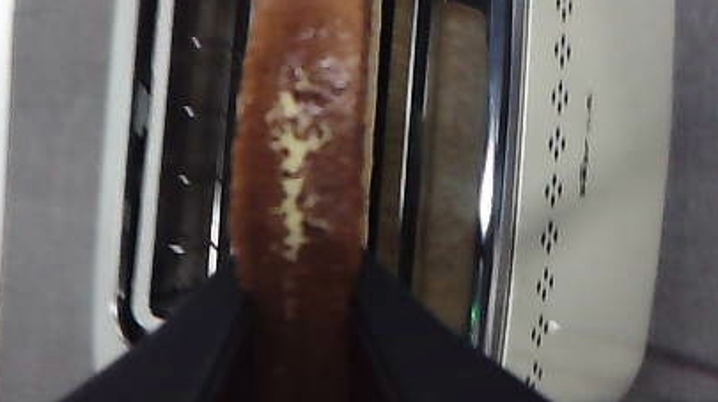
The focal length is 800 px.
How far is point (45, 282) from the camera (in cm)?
61.6
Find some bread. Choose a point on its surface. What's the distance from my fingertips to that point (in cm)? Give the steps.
Where the fingertips would meet: at (300, 257), depth ≈ 13.3 cm
Bread: at (305, 107), depth ≈ 9.8 cm
Forward = object depth - fingertip depth = 9.8 - 13.3 = -3.5 cm
Right of the fingertips ≈ 0.1 cm
Down from the fingertips ≈ -2.5 cm
Straight-line distance = sqrt(forward^2 + right^2 + down^2) = sqrt((-3.5)^2 + 0.1^2 + (-2.5)^2) = 4.3 cm
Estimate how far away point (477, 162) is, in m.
0.21
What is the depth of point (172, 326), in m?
0.10
